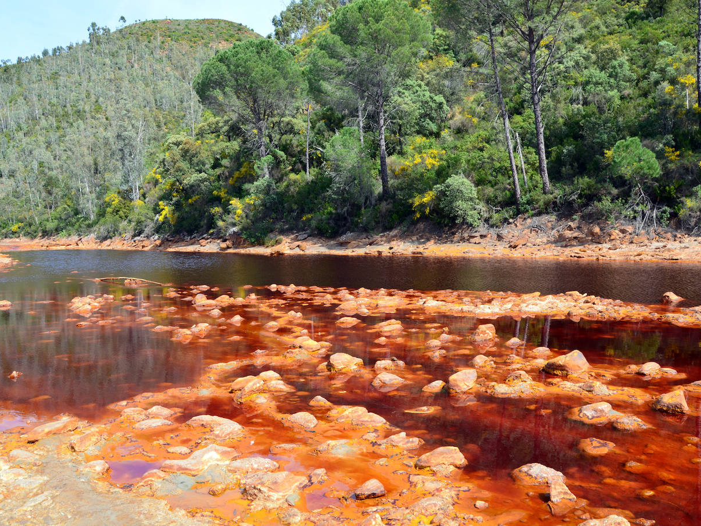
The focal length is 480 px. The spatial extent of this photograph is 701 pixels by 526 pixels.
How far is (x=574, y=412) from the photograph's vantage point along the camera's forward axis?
777 cm

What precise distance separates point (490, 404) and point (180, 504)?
524cm

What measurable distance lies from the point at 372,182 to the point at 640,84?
21.8 meters

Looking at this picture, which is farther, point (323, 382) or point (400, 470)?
point (323, 382)

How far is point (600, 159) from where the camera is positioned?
32.4 metres

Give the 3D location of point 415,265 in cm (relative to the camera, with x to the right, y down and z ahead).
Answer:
(394, 12, 2868)

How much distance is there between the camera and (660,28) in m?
40.8

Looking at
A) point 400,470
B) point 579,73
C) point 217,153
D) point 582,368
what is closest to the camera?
point 400,470

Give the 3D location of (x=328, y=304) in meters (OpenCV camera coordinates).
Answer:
(-0.84, 1.60, 18.28)

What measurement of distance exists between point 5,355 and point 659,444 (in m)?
14.4

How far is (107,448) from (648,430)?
7.93 metres

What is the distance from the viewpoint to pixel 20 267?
37240 millimetres

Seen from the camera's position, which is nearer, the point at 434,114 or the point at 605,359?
the point at 605,359

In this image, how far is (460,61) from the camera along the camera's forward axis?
50.8m

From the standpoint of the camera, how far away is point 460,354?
11331 mm

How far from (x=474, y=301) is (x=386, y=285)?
204 inches

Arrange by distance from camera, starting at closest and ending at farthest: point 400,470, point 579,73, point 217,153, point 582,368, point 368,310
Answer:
point 400,470 → point 582,368 → point 368,310 → point 579,73 → point 217,153

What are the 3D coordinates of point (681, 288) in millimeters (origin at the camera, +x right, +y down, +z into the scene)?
(12672, 961, 18072)

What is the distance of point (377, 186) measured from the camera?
4160 centimetres

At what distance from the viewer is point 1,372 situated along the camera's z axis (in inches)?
431

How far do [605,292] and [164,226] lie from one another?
177ft

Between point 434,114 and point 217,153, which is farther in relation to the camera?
point 217,153

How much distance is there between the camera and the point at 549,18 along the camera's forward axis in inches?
1259
